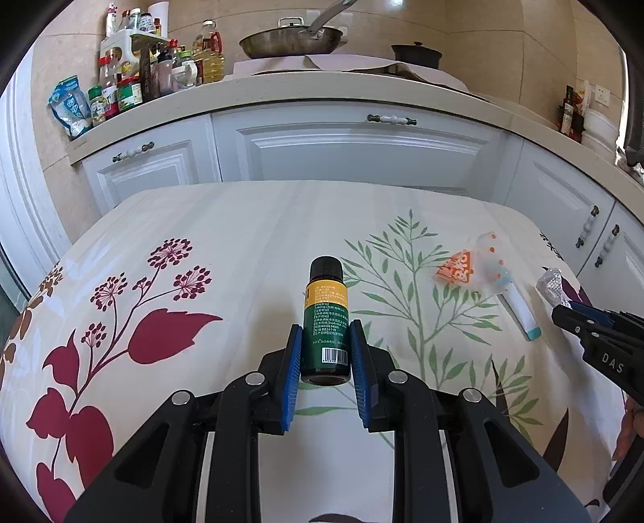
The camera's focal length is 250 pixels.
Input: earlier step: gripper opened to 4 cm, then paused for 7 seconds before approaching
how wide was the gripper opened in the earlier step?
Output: 4 cm
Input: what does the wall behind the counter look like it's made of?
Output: beige tiles
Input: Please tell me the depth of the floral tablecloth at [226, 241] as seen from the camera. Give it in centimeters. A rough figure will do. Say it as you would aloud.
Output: Twenty-four centimetres.
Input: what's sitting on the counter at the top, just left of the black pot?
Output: it's a metal frying pan with a long handle.
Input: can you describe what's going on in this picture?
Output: a gripper with black and blue jaws is reaching toward a small dark green bottle on a table with a floral cloth, with a kitchen counter and white cabinets behind it.
